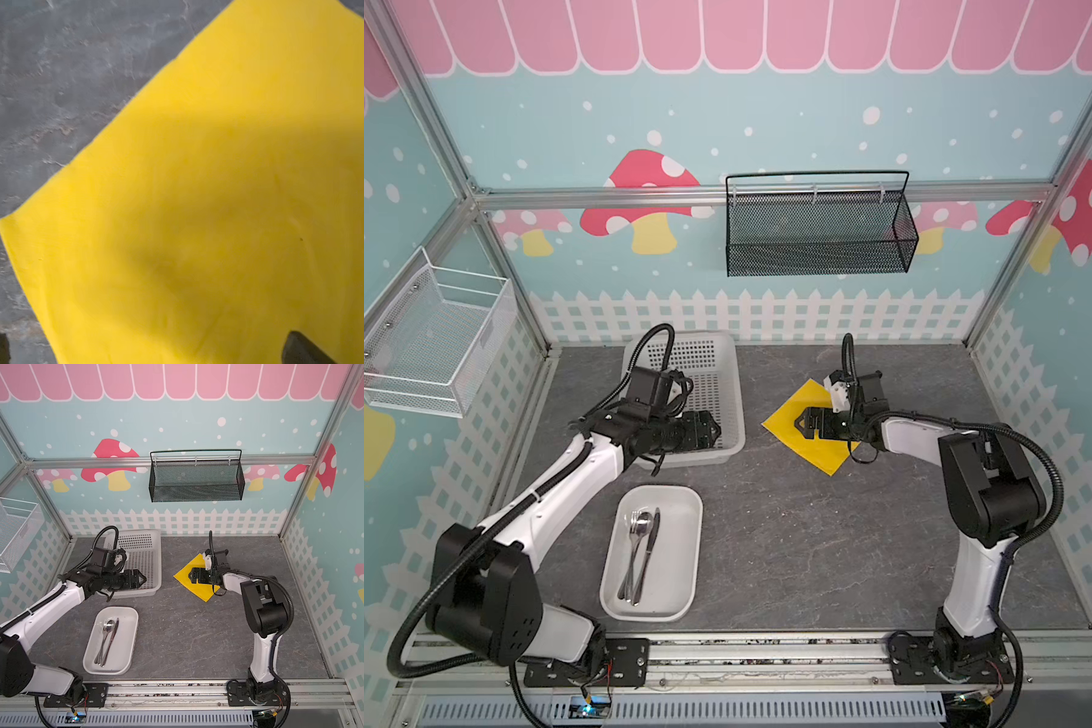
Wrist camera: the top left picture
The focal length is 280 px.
[INFO] the napkin located at <272, 213> camera distance: 0.122 m
[INFO] the spot at <264, 29> vs the spot at <328, 334> nearer: the spot at <328, 334>
[INFO] range the spot at <264, 29> to the napkin located at <272, 213>: 0.080 m
[INFO] depth of the spot at <55, 92>: 0.175 m
